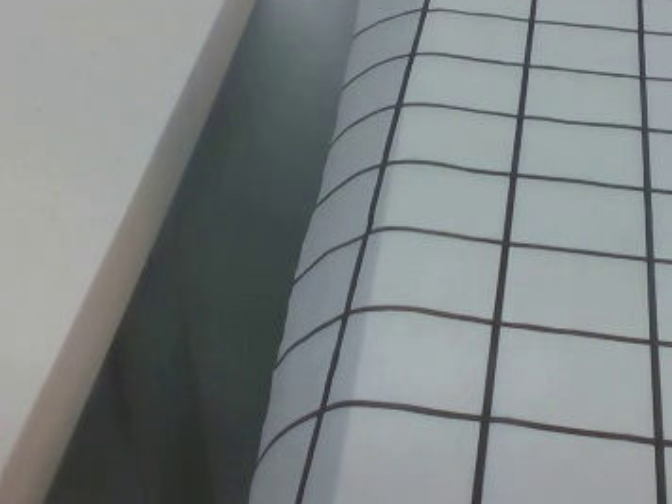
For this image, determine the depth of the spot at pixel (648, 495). 29.5 centimeters
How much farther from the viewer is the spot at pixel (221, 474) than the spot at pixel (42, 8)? 31.4 centimeters
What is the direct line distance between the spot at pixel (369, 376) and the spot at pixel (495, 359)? 3.8 centimeters
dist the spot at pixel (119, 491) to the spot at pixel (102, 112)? 34.6 centimeters
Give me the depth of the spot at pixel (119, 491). 70.9 centimeters
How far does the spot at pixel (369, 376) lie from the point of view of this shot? 32.8 centimeters
